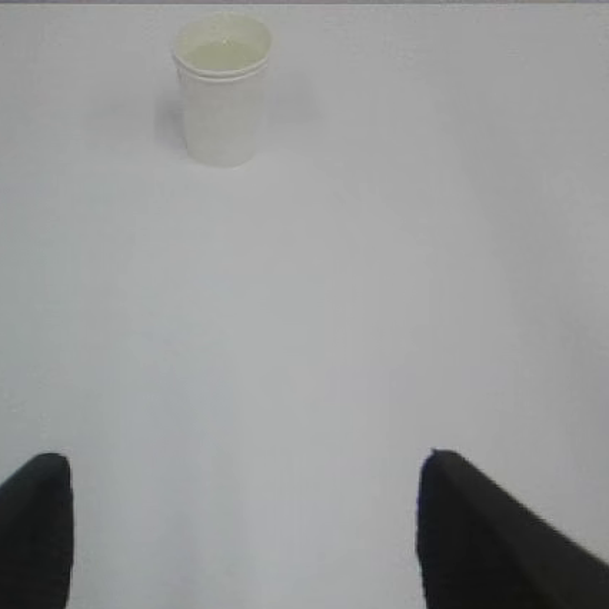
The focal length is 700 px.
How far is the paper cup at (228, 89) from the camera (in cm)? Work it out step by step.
True size ≈ 5.7 cm
Edges: (179, 82), (261, 95)
Size in pixels = √((261 - 179)² + (95 - 82)²) = 83 px
Distance = focal length × true size / size in pixels = 700 × 5.7 / 83 = 48.1 cm
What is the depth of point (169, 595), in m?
0.334
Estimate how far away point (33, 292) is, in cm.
44.5
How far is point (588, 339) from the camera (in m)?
0.435
